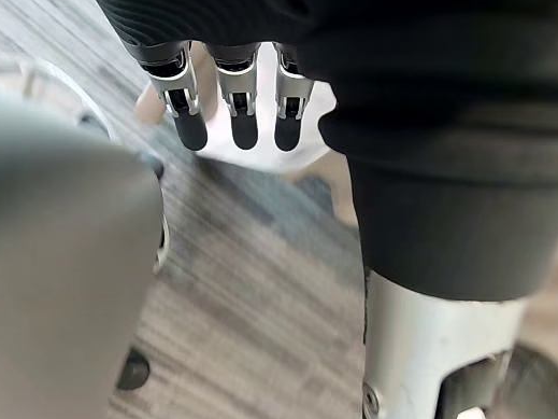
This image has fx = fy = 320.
> whats closer to the camera the spot at pixel column 369, row 374 or the spot at pixel column 198, row 265
Tell me briefly.
The spot at pixel column 369, row 374 is in front.
> whats closer to the camera the spot at pixel column 502, row 304 or the spot at pixel column 298, row 308
Tell me briefly.
The spot at pixel column 502, row 304 is in front.
> whats closer to the camera the spot at pixel column 38, row 393 or the spot at pixel column 332, row 66
Tell me briefly.
The spot at pixel column 332, row 66 is in front.
